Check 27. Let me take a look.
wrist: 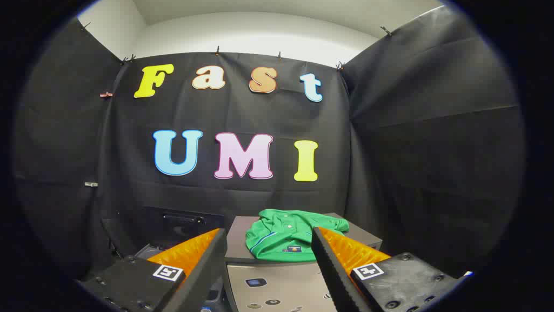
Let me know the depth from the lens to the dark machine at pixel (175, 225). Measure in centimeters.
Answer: 56.8
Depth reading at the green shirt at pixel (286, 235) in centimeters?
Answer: 37.9
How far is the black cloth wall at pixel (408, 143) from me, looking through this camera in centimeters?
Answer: 72.4
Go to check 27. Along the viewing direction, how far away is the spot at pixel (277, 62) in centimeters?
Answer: 125.4
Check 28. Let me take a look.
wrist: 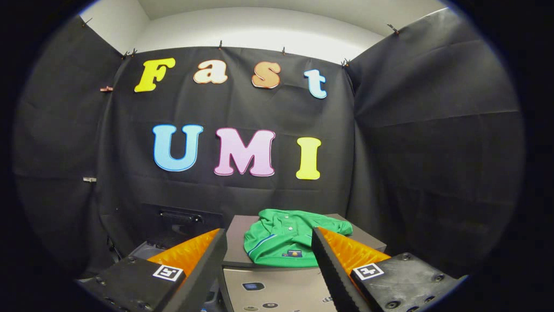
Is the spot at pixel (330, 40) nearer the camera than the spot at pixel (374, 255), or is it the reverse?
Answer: spot at pixel (374, 255)
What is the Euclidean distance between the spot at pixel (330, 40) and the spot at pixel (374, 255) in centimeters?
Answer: 188.5
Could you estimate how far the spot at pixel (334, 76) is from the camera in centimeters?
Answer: 126.7
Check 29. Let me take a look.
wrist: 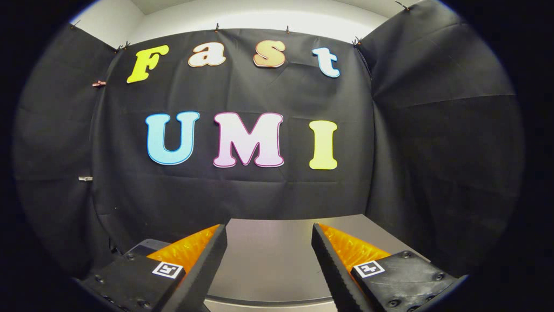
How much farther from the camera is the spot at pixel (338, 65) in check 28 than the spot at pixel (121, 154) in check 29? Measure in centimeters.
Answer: 57.5
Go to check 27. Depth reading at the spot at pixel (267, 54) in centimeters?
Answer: 125.1
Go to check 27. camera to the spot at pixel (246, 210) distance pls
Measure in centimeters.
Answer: 101.3
